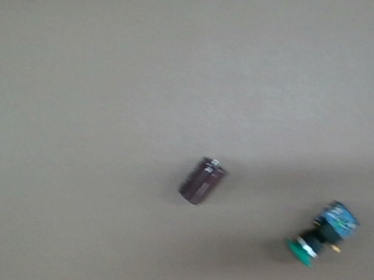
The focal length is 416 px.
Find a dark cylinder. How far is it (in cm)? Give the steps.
Pixel: (203, 179)
Endpoints: (187, 199), (218, 162)
Apparent span = sqrt((218 - 187)**2 + (199 - 162)**2) = 48 px
Physical span ~ 5.5 cm
Distance = focal length * physical span / apparent span = 416 * 5.5 / 48 = 47.7 cm
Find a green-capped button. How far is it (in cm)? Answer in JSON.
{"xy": [318, 237], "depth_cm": 47.6}
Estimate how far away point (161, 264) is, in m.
0.51
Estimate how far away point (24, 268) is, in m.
0.53
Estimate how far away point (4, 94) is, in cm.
49.3
